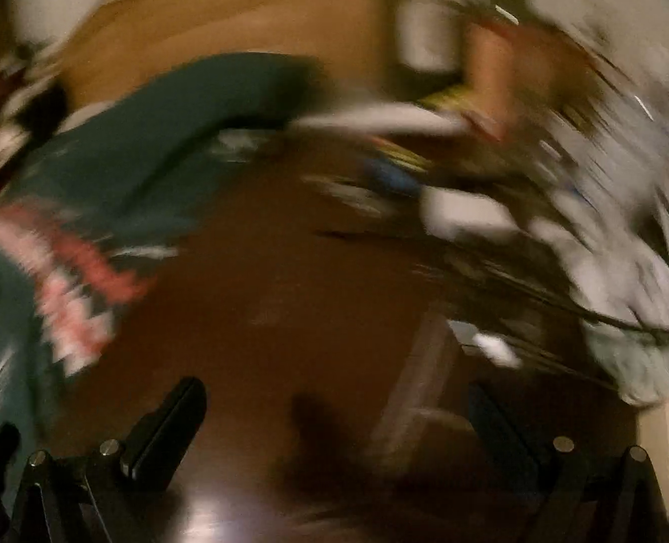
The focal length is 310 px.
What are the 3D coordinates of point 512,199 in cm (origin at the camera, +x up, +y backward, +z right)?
(6.7, -23.9, 15.9)

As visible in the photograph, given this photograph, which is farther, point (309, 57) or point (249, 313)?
point (309, 57)

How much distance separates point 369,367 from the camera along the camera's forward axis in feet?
0.578

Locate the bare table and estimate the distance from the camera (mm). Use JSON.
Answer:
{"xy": [290, 309], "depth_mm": 208}

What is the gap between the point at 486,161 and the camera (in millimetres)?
276

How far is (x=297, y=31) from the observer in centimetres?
41.0

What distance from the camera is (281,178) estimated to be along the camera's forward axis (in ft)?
0.982

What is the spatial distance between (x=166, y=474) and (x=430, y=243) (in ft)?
0.702

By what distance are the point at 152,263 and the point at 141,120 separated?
20.7 cm

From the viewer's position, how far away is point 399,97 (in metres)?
0.421

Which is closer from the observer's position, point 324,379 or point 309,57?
point 324,379

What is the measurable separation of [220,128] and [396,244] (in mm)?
254

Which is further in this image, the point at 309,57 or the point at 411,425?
the point at 309,57

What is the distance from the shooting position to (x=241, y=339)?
0.200 metres

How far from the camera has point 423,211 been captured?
0.797 feet

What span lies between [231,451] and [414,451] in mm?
107

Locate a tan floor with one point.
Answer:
(220,23)

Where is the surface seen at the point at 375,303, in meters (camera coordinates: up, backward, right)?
(-0.021, -0.200, 0.027)

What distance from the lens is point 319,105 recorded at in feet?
1.251
